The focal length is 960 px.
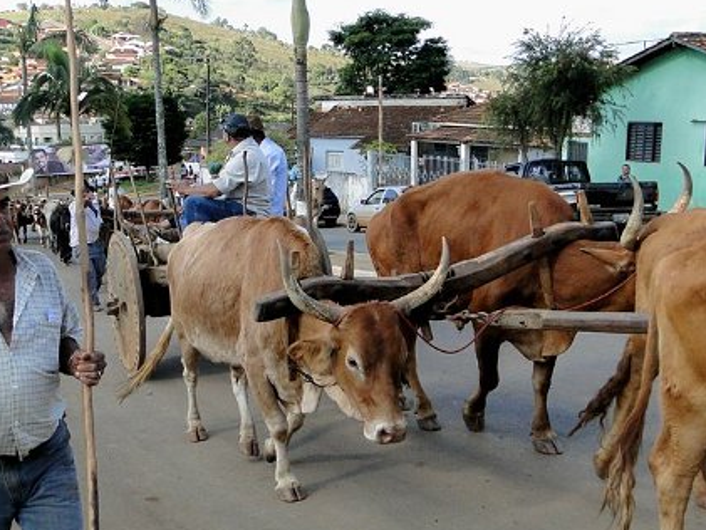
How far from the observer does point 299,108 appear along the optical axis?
1812cm

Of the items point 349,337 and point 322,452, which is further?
point 322,452

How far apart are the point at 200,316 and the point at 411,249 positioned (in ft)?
6.51

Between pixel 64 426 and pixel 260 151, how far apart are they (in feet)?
16.2

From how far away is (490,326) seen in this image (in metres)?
5.85

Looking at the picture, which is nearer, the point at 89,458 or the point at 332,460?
the point at 89,458

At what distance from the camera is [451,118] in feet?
123

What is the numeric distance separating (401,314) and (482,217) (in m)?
2.36

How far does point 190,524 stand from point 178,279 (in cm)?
209

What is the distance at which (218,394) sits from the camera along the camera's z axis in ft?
27.3

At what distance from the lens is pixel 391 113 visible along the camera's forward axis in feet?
148

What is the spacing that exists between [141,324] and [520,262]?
10.1 feet

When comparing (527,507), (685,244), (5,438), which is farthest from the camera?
(527,507)

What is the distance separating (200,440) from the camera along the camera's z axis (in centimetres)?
690

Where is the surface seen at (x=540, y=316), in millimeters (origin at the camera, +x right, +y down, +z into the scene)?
(1025, 283, 5326)

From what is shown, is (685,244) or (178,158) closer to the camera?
(685,244)

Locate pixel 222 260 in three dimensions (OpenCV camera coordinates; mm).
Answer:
(-862, -27, 6284)

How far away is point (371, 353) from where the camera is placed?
472cm

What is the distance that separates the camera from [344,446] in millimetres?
6662

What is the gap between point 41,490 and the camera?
3.19 metres

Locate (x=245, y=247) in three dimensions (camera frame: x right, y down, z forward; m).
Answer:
(-0.69, -0.11, 6.12)

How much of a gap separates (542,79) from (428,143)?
13284 mm

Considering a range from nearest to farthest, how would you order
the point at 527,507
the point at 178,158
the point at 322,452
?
the point at 527,507 → the point at 322,452 → the point at 178,158
